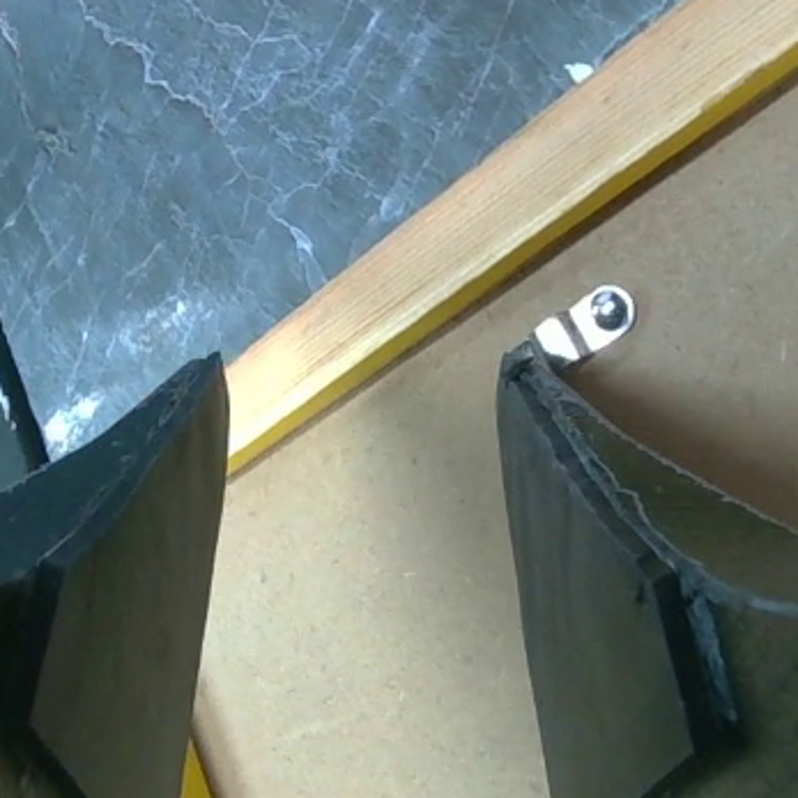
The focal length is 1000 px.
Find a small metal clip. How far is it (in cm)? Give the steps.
Pixel: (596, 320)
Endpoints: (546, 352), (630, 300)
Span in pixels = √((630 - 546)² + (352 - 300)²) = 99 px
Physical span ≈ 1.5 cm
Depth = focal length × physical span / span in pixels = 1000 × 1.5 / 99 = 15.2 cm
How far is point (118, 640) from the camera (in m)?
0.082
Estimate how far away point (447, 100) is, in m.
0.178
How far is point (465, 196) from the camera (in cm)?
15.3
